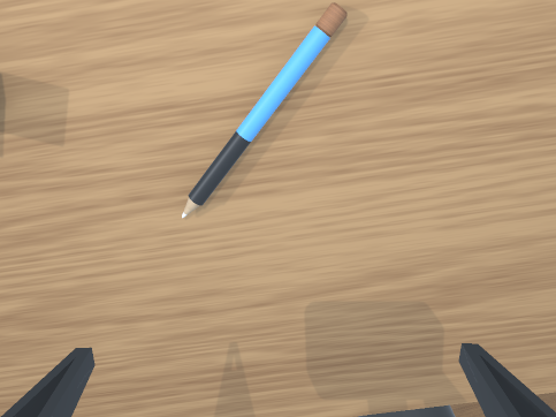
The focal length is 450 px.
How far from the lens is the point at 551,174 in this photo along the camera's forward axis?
0.740 ft

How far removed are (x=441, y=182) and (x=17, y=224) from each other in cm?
21.9

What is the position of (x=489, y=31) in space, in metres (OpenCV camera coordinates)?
(0.095, -0.079, 0.197)

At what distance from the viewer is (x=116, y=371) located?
0.274 meters

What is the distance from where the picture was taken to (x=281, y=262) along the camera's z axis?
24.4cm

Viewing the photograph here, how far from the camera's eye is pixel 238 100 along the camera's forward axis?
20.9cm

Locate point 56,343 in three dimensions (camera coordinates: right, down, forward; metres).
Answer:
(-0.129, 0.078, 0.265)

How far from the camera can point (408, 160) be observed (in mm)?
222

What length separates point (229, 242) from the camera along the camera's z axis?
239mm

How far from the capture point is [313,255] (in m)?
0.243

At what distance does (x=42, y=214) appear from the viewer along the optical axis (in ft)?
0.759

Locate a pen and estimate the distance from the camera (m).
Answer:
(266, 105), 0.201 m
